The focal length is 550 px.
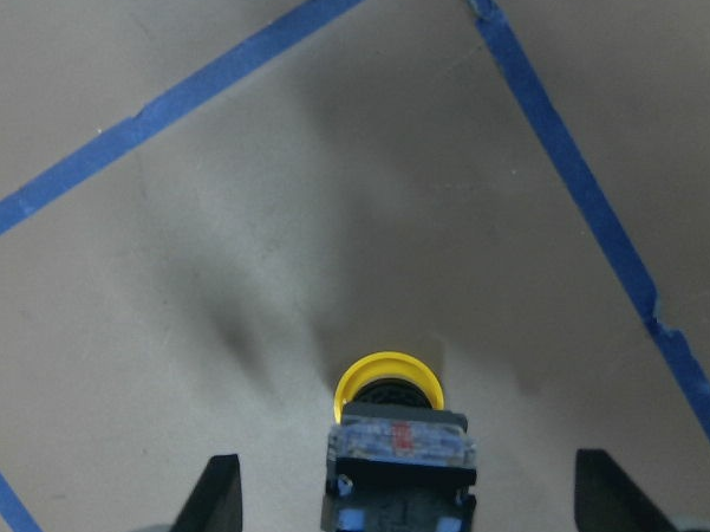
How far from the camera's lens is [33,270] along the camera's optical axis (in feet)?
0.658

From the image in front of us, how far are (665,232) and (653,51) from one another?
0.063 meters

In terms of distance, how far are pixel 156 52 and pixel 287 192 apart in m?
0.066

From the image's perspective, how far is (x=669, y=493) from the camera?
0.206m

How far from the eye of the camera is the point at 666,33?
18.8 cm

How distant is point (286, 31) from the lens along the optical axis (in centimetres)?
19.0

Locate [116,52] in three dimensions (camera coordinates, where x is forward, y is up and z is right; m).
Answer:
(0.192, 0.074, -0.083)

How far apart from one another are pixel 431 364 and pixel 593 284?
0.065 metres

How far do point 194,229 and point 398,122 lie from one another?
82 mm

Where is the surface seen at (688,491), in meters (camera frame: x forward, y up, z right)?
(0.206, -0.086, 0.127)

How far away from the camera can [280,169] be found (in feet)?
0.640

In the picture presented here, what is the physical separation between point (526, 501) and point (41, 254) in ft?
0.663

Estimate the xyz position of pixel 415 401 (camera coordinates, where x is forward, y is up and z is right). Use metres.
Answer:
(0.180, -0.044, 0.020)

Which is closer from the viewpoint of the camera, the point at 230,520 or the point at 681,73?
the point at 230,520

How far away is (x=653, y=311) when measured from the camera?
19.8 centimetres

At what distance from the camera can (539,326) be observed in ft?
0.654

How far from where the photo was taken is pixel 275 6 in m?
0.189

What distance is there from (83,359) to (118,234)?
0.161 feet

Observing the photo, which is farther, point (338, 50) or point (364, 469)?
point (338, 50)

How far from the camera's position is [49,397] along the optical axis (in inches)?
8.10

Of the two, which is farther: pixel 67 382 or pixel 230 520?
pixel 67 382
